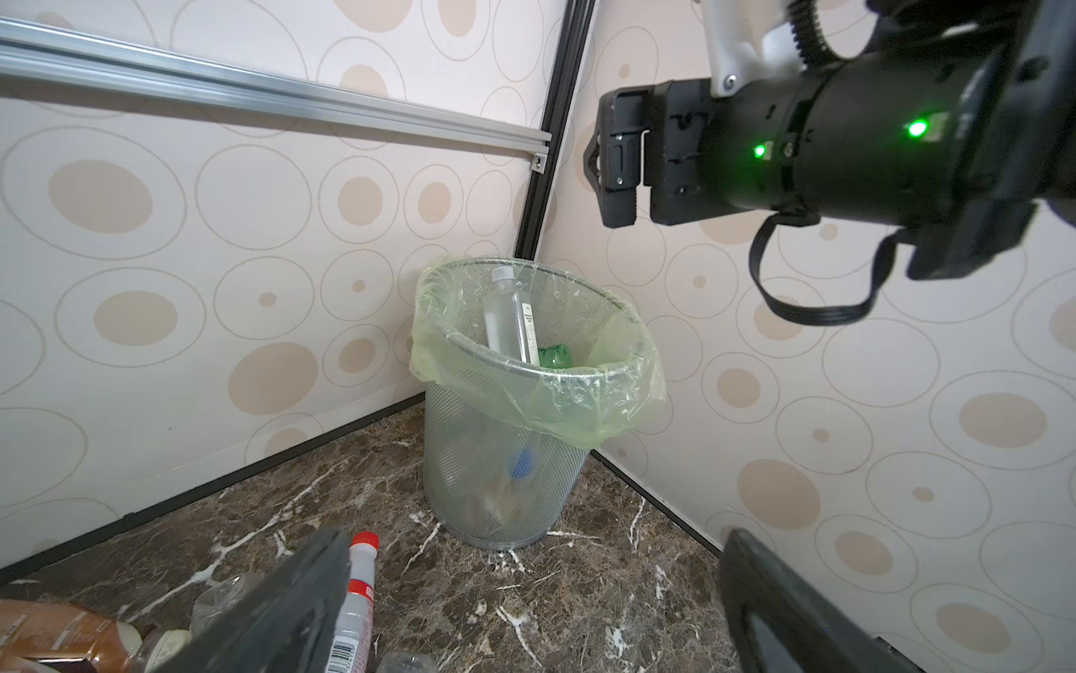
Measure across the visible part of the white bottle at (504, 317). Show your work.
Physical size ≈ 6.4 cm
Edge pixels: (485, 320), (532, 313)
Apparent size = √((532 − 485)² + (320 − 313)²) = 48 px
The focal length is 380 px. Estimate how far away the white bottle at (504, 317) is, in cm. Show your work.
Depth = focal length × physical size / apparent size = 380 × 6.4 / 48 = 50.7 cm
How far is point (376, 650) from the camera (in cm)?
37.1
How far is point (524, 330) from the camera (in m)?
0.50
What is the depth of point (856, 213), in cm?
14.0
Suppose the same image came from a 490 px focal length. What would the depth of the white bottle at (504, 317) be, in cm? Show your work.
Depth = focal length × physical size / apparent size = 490 × 6.4 / 48 = 65.3 cm
